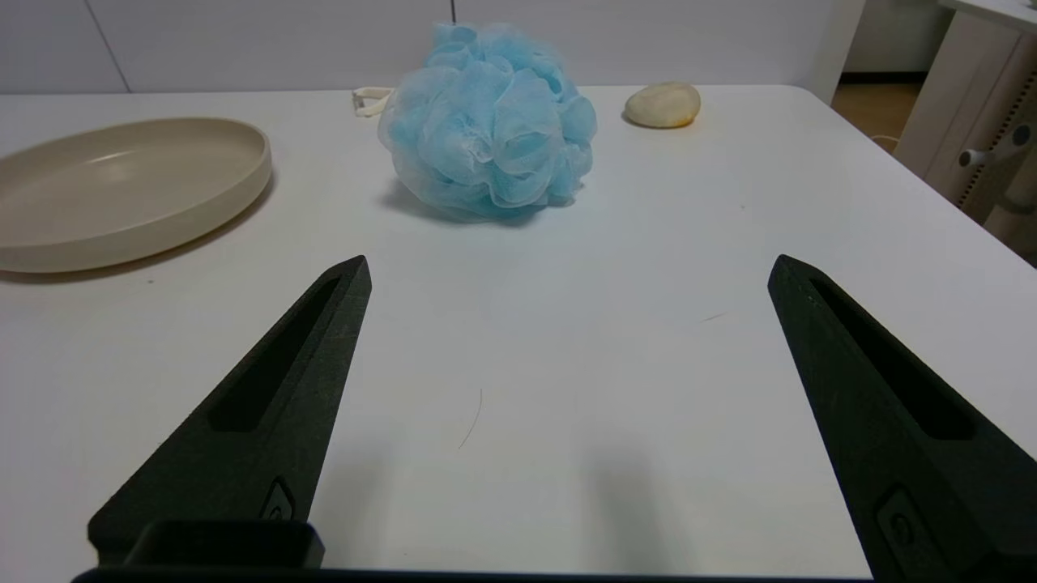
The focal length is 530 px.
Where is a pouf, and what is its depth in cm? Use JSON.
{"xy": [491, 121], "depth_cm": 31.5}
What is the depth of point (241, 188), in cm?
36.2
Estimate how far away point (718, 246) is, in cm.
34.4
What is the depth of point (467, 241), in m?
0.351
